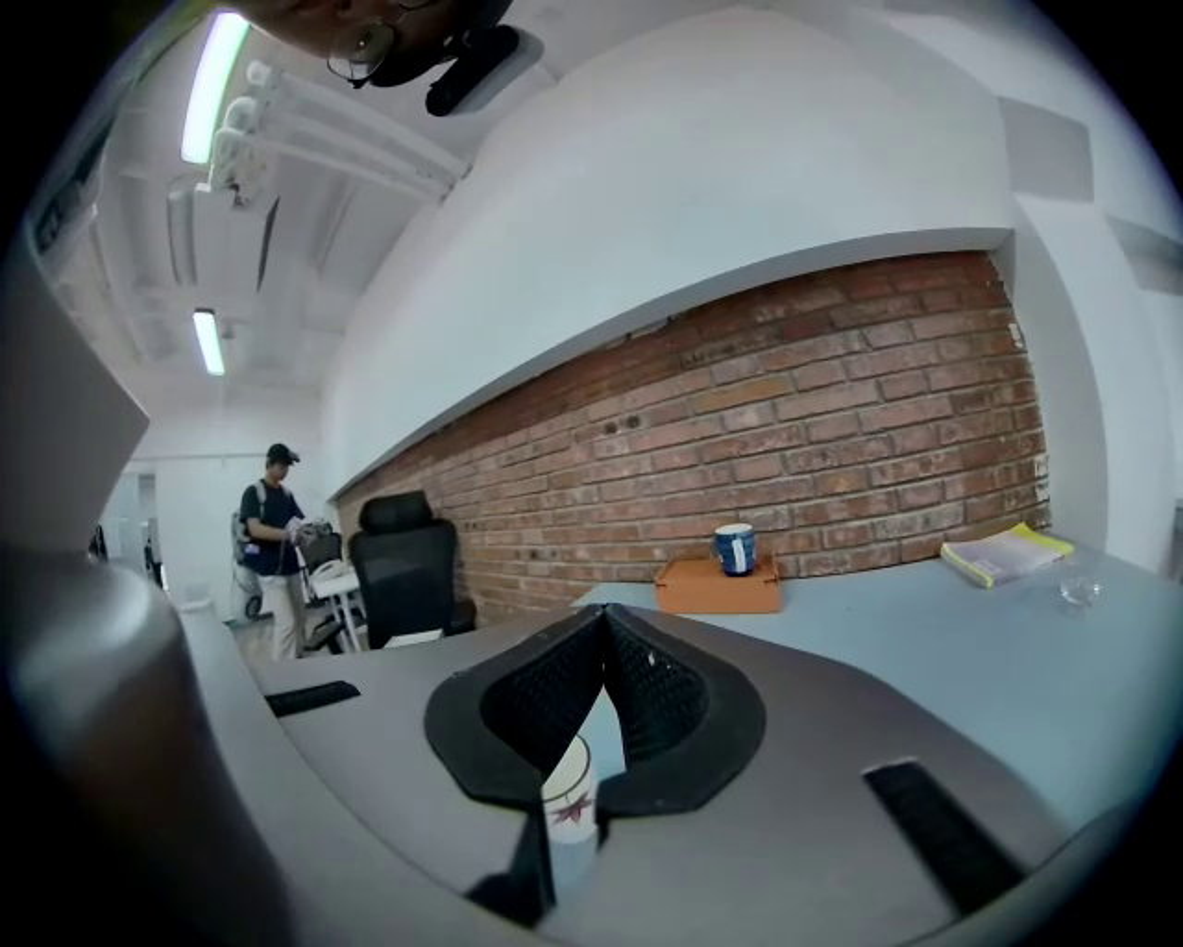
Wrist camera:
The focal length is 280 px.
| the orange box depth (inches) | 20 |
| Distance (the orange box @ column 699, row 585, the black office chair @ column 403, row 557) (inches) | 49 |
